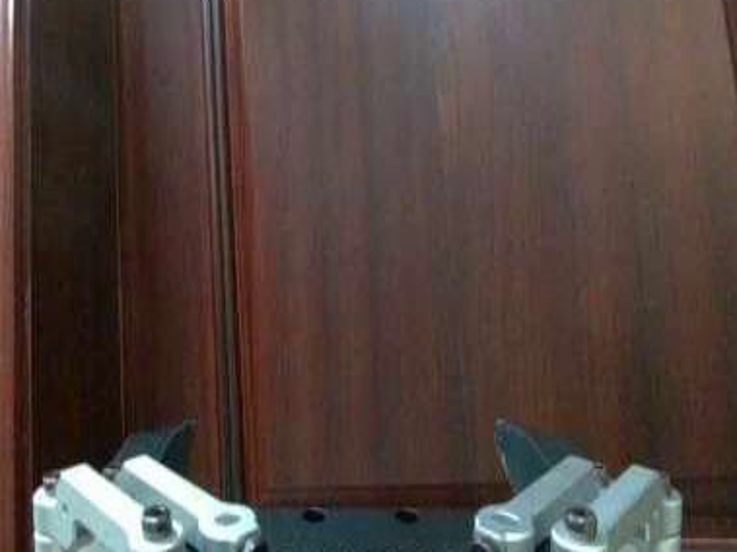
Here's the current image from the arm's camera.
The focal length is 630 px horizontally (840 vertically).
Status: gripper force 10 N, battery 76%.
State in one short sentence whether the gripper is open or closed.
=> The gripper is open, with its two fingers held apart.
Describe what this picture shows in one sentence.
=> A robot gripper with pale metal linkages and dark fingertips is at the bottom of the view, facing a dark reddish-brown panelled surface that looks like a door or cabinet front.
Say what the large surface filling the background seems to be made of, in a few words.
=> Dark, reddish-brown wood
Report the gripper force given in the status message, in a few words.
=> 10 N
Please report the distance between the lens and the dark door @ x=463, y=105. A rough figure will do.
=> I'd say 46 cm.
